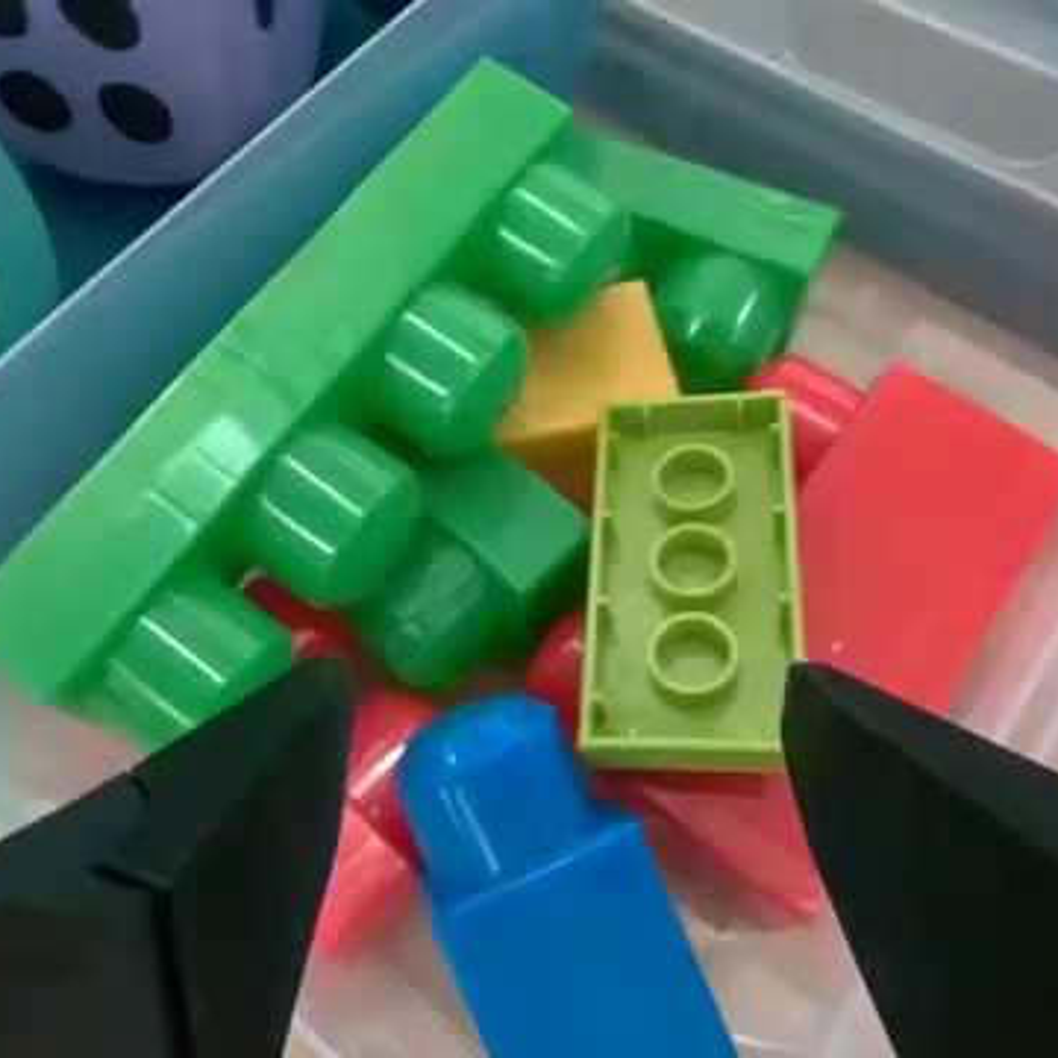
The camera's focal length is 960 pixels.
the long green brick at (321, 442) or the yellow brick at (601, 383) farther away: yellow brick
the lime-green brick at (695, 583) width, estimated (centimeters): 3.2
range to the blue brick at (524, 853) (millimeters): 138
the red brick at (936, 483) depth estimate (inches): 6.6
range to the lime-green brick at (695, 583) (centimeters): 15.3
